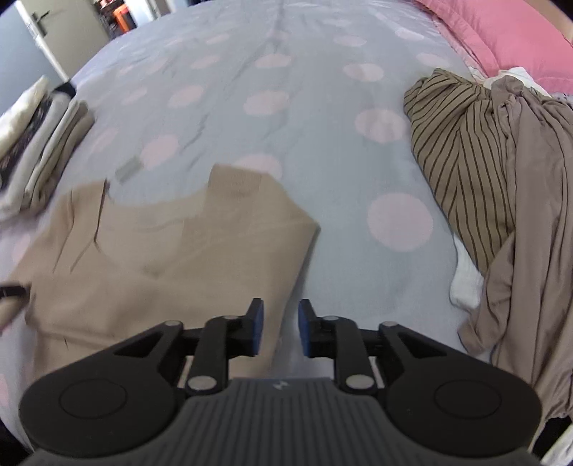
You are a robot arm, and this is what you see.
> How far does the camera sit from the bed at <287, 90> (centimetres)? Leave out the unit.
38.3
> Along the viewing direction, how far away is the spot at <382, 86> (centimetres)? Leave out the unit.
36.0
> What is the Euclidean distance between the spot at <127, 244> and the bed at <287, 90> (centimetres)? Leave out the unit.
33.0
